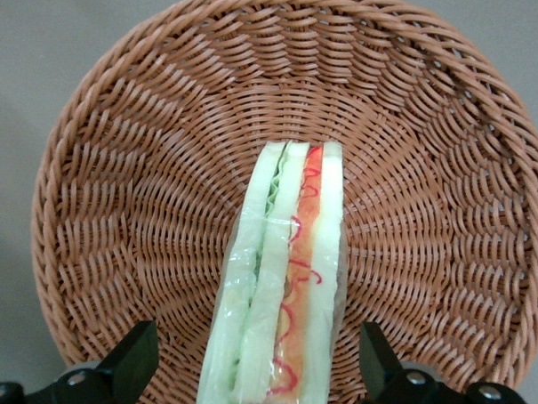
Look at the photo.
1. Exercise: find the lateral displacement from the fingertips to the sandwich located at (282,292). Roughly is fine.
Right 1 cm.
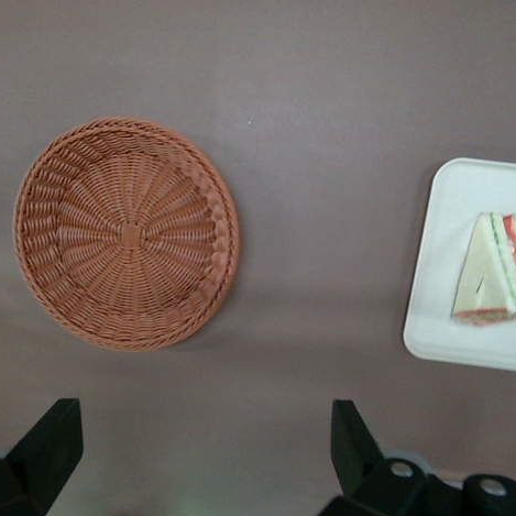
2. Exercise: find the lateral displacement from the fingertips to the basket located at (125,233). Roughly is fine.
Left 14 cm.
